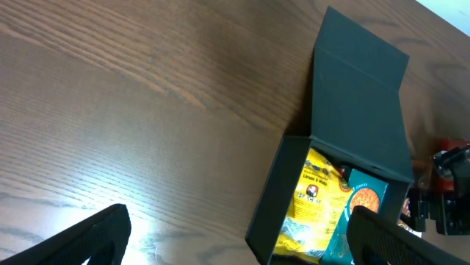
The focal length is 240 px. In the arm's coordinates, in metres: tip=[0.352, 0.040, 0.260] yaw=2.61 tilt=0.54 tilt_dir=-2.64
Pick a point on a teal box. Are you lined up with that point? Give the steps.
Teal box: pixel (369, 187)
Going straight down, the gripper lands at: (183, 155)
Offset right in the image ≈ 0.293 m
Offset up in the image ≈ -0.054 m
Image right, in the arm's axes = (cos(yaw), sin(yaw)) = (cos(2.61), sin(2.61)) = (-0.862, 0.507)
Image up, in the arm's axes = (-sin(yaw), cos(yaw)) = (-0.507, -0.862)
Move = offset right × image right + offset up × image up = 0.293 × (-0.862, 0.507) + (-0.054) × (-0.507, -0.862) = (-0.225, 0.195) m
Goal = tip + move = (0.352, 0.040) + (-0.225, 0.195) = (0.127, 0.235) m
Distance to move = √((-0.225)² + 0.195²) = 0.298 m
Lined up (within 0.02 m)? 0.298 ≥ 0.02, so no
